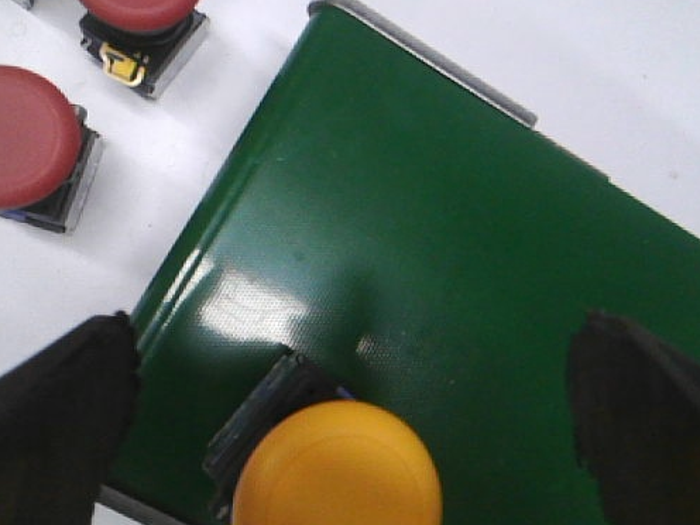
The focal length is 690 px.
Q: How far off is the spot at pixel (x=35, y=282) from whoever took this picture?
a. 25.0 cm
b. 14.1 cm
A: a.
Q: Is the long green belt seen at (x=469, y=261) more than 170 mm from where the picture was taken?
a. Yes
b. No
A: a.
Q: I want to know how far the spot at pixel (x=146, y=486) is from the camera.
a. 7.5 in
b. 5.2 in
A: a.
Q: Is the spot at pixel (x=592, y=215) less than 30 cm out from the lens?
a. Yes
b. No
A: a.
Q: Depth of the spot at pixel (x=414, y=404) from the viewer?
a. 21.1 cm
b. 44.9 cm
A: a.
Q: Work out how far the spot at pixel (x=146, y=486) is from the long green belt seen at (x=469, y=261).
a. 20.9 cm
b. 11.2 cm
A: b.
